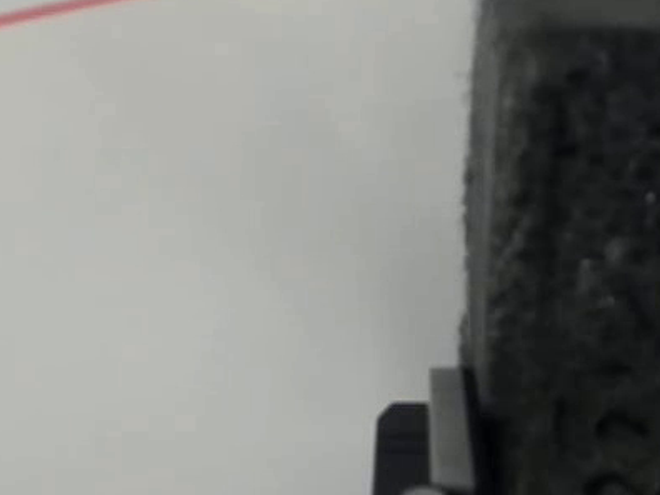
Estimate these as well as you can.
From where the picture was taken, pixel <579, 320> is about 13.2cm away.
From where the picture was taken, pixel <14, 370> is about 18.8cm away.
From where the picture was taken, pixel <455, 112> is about 16.0cm away.
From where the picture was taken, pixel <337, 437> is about 19.0cm away.
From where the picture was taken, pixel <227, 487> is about 19.7cm away.
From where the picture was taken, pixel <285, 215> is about 17.0cm away.
